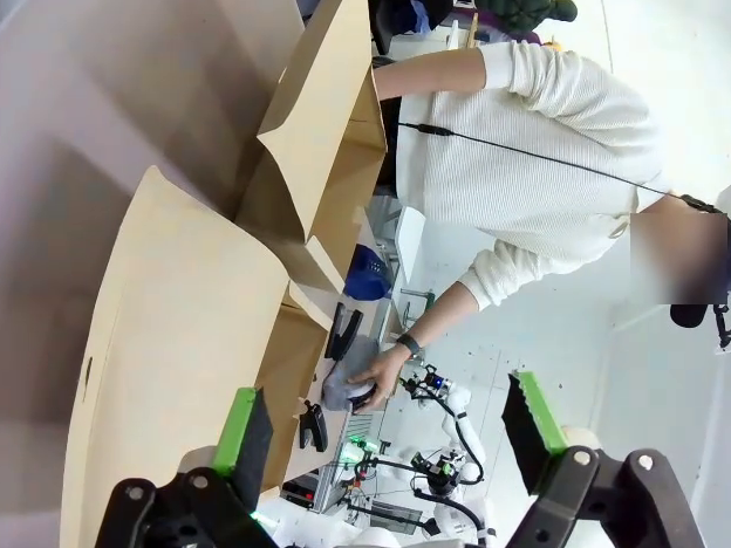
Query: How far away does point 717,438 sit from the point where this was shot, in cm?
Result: 175 centimeters
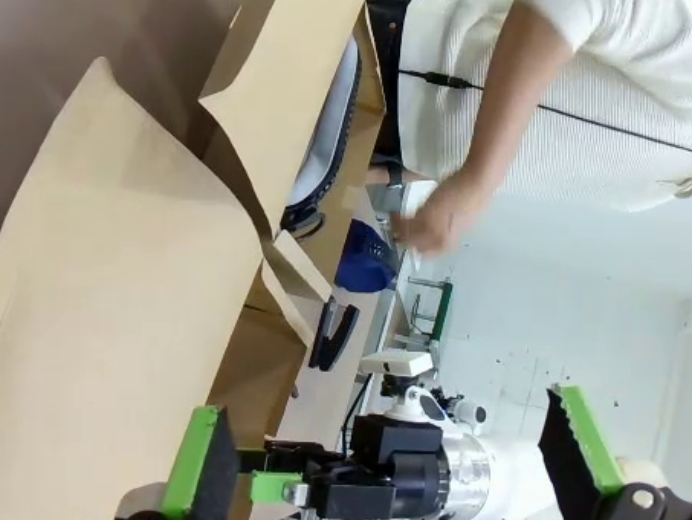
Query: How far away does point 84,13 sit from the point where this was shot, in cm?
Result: 27 centimeters
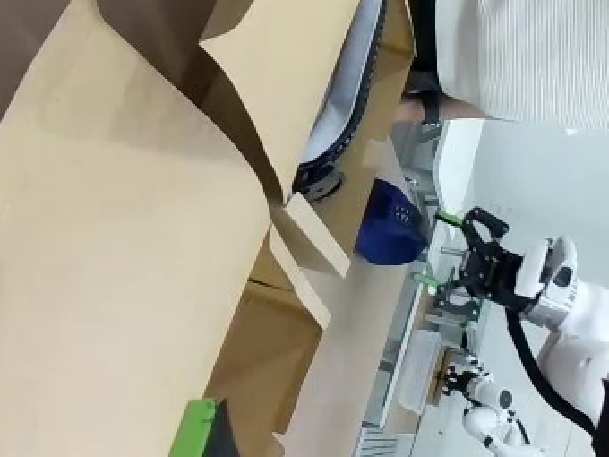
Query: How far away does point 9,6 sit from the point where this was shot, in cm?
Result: 27 centimeters
